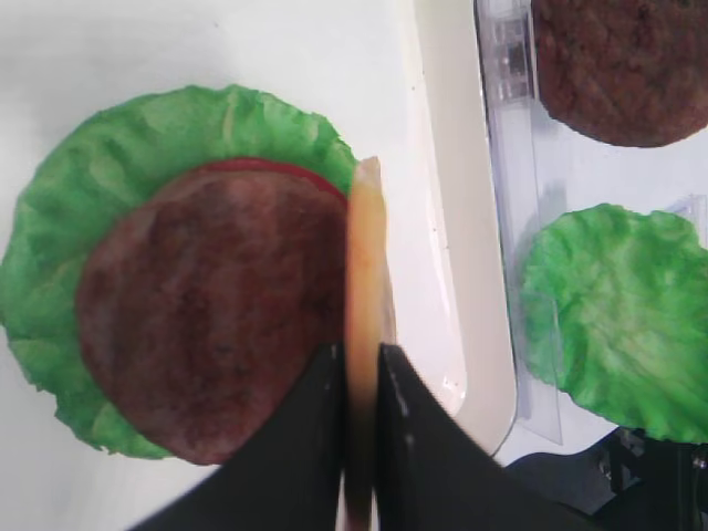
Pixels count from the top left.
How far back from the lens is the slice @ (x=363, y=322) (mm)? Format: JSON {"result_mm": 97}
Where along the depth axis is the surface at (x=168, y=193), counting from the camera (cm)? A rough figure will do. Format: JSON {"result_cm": 15}
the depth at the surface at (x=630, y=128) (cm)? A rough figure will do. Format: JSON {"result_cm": 22}
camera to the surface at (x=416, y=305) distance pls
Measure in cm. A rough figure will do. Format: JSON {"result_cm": 24}
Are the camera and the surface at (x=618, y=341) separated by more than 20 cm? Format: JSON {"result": true}
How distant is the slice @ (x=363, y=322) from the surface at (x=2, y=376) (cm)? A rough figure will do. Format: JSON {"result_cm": 13}
